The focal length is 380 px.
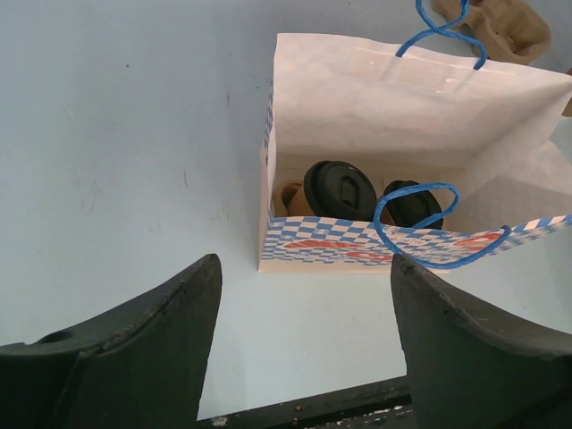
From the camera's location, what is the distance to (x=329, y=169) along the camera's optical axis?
1.310 feet

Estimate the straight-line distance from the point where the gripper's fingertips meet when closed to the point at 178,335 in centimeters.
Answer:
6.1

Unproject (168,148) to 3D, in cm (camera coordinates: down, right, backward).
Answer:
(-9.4, -16.6, -55.8)

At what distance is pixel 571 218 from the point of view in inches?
11.24

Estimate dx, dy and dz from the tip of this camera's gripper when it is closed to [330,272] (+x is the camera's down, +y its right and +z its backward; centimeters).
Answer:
(6.2, 5.4, -38.3)

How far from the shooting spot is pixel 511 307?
0.551 meters

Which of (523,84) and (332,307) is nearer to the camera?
(523,84)

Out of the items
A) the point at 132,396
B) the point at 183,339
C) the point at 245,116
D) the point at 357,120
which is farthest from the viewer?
the point at 245,116

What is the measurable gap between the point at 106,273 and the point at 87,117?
0.738ft

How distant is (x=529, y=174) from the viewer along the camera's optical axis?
0.342 metres

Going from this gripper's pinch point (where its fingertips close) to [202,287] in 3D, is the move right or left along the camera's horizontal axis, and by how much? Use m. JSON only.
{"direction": "left", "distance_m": 0.034}

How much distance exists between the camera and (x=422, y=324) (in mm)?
106

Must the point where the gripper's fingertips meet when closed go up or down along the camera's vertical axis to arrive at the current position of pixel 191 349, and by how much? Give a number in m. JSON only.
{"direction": "down", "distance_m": 0.020}

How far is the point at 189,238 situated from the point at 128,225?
81 millimetres

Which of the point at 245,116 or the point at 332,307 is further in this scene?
the point at 245,116

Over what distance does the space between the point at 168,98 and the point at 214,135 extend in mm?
89

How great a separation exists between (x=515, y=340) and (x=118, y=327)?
0.249 ft

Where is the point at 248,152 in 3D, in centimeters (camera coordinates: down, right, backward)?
(-9.1, -5.5, -57.0)

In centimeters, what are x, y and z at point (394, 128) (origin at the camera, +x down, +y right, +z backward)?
(-10.1, 12.7, -44.1)

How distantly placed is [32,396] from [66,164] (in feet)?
1.831

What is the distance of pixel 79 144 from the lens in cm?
54.6

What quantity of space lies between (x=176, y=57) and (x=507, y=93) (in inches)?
18.34

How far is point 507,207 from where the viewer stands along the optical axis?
380 millimetres

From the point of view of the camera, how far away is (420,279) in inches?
4.31

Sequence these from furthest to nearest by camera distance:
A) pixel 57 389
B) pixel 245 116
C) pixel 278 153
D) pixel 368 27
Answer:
pixel 368 27
pixel 245 116
pixel 278 153
pixel 57 389

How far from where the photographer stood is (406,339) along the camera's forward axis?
0.409ft

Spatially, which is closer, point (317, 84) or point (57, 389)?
point (57, 389)
